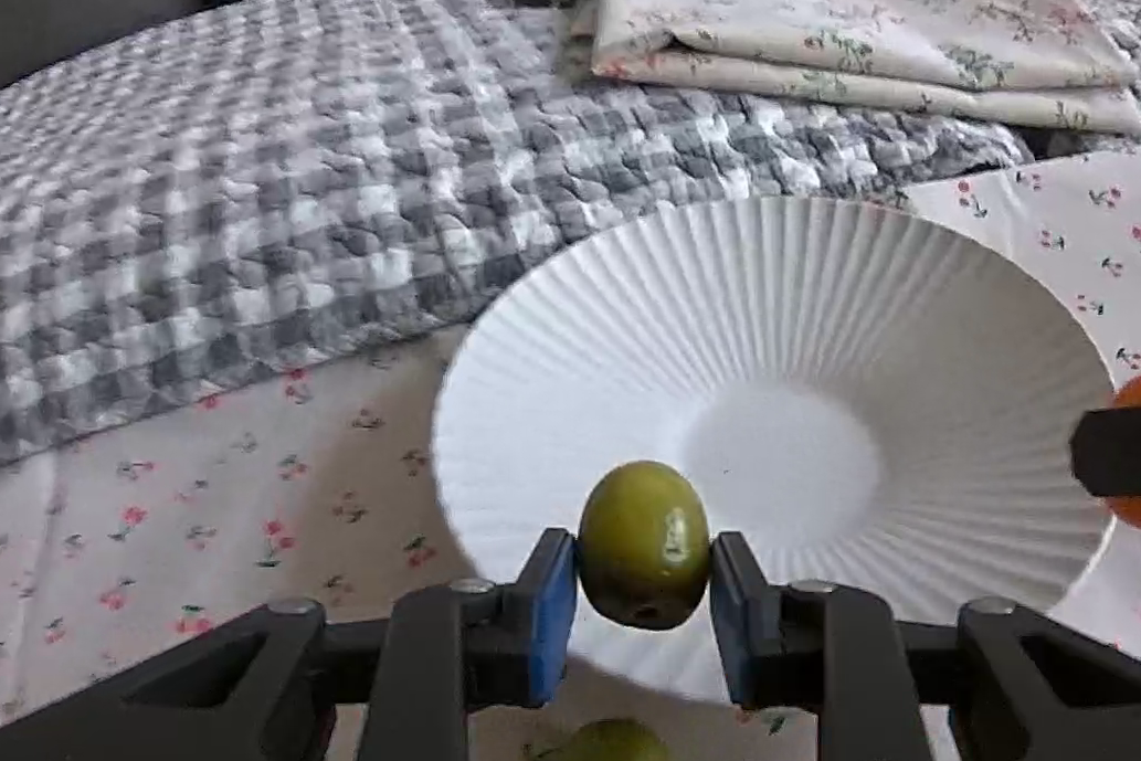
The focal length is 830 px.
| sensor-to-white ribbed ceramic dish distance | 29 cm |
| sensor-to-green fruit at pixel <645, 538> distance | 14 cm |
| sensor-to-grey checked blanket at pixel <222, 199> distance | 34 cm |
| the green fruit at pixel <645, 538> - width | 2 cm |
